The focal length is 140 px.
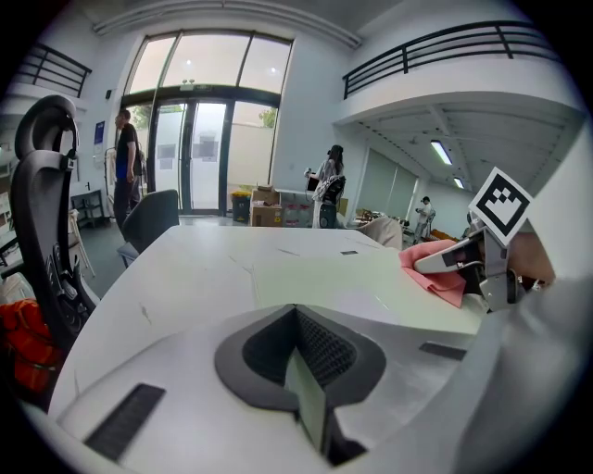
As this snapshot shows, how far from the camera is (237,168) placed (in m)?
2.61

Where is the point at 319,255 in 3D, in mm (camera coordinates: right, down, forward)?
(58, 47, 338)

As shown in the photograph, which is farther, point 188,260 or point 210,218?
point 210,218

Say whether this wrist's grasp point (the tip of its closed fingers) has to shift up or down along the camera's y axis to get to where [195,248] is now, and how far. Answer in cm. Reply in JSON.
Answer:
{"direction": "up", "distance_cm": 2.7}

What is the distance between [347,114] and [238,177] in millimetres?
2567

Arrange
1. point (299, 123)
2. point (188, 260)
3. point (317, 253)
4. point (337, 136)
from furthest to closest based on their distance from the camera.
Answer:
point (337, 136) > point (299, 123) > point (317, 253) > point (188, 260)

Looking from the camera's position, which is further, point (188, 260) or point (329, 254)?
point (329, 254)

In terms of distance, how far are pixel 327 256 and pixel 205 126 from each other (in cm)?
333.5

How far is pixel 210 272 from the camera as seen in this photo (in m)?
0.22

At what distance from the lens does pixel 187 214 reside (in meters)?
2.57

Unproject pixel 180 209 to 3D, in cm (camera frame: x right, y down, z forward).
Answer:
(-244.5, -58.3, 246.6)

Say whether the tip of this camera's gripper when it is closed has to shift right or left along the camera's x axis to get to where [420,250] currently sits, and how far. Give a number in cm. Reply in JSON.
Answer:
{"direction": "right", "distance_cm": 20.5}

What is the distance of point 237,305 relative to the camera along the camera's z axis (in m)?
0.17

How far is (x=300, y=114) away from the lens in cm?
231.6

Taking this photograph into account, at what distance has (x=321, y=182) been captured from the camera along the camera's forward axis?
2.00 metres

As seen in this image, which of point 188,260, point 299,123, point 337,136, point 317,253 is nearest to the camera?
point 188,260

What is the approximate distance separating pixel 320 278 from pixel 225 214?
122.82 inches

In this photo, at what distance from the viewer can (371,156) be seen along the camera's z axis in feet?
10.84

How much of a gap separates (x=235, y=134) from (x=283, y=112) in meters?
1.06

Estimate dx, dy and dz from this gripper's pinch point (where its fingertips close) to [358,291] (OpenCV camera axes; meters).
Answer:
(0.106, 0.045, 0.123)

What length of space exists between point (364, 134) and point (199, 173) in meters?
3.96

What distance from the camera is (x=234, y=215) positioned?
2.68 m

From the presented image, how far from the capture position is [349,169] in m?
3.20

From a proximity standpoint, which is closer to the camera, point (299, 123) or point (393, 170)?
point (299, 123)

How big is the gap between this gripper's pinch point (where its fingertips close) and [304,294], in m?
0.11

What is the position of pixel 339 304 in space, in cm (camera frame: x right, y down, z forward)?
(6.9, 10.5, 20.2)

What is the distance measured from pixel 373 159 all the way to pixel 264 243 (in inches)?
172.75
